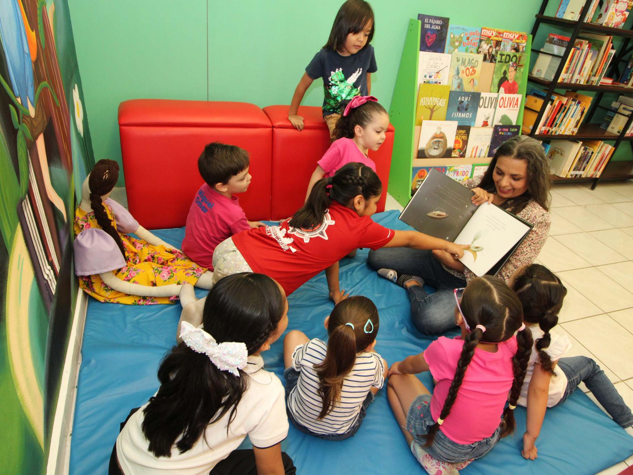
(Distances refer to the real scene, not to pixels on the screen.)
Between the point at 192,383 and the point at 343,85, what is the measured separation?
200cm

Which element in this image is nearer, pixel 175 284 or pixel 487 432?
pixel 487 432

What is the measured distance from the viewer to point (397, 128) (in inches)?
123

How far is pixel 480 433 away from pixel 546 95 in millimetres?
3055

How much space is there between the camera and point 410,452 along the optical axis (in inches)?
57.2

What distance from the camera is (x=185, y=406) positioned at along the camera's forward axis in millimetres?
880

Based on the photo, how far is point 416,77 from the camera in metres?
2.90

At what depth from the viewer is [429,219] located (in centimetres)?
209

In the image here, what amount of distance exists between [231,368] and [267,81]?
7.53 ft

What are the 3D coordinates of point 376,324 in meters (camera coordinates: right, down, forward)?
(0.18, 0.26, 1.22)

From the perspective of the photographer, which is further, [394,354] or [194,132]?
[194,132]

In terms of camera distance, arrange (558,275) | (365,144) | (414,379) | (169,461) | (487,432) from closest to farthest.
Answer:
(169,461), (487,432), (414,379), (365,144), (558,275)

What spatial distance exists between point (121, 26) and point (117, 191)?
990 millimetres

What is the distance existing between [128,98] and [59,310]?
5.20 feet

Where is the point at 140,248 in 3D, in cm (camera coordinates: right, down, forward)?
(-87, 5, 200)

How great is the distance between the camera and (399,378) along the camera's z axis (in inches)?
62.0

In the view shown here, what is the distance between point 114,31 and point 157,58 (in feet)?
0.83

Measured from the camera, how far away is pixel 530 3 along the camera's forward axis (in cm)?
321

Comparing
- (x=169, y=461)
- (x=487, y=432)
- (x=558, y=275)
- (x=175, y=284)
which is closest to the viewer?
(x=169, y=461)

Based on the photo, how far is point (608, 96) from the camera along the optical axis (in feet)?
13.0

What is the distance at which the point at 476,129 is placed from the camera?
11.0 ft

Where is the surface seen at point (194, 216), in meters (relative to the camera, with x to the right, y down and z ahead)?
(-0.60, -0.10, 1.99)

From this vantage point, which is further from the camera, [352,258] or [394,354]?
[352,258]
